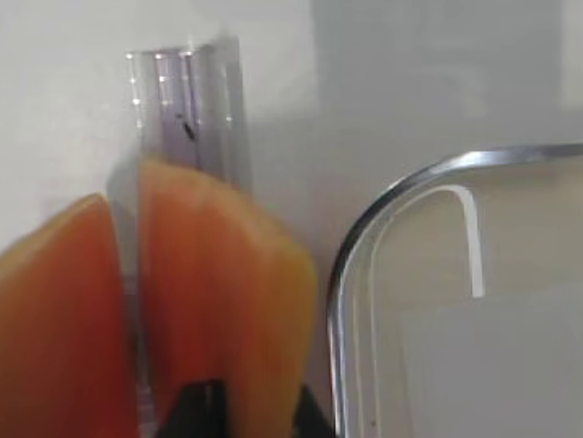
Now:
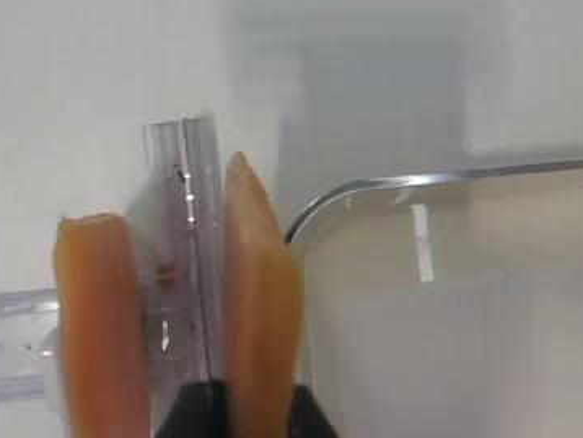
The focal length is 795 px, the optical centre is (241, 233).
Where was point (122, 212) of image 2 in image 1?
[103, 186]
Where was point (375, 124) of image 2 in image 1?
[479, 54]
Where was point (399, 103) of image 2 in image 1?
[519, 22]
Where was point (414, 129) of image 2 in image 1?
[539, 62]
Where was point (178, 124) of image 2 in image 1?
[182, 55]
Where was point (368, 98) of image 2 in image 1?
[472, 14]
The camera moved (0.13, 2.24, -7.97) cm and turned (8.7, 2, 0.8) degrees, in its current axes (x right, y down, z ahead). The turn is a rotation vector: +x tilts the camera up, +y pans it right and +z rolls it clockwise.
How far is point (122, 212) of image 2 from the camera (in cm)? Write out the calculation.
Same point in image 1: (103, 186)
Lens distortion: small
Without the rotation = (103, 186) rotated by (-8.7, -2, -0.8) degrees = (74, 309)
Shift in y = 309 − 212 = 97 px
Pixels from centre = 309 − 233 = 76 px
Depth = (focal length × move down − pixels from centre × move ahead) / shift = (795 × 2.24 − 76 × (-7.97)) / 97 = (1780.8 − (-605.72)) / 97 = 2386.52 / 97 = 24.6 cm
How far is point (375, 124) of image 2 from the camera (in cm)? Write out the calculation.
Same point in image 1: (479, 54)
Lens distortion: small
Without the rotation = (479, 54) rotated by (-8.7, -2, -0.8) degrees = (443, 176)
Shift in x = 443 − 375 = 68 px
Pixels from centre = 443 − 241 = 202 px
Depth = (focal length × move right − pixels from centre × move ahead) / shift = (795 × 0.13 − 202 × (-7.97)) / 68 = (103.35 − (-1609.94)) / 68 = 1713.29 / 68 = 25.2 cm
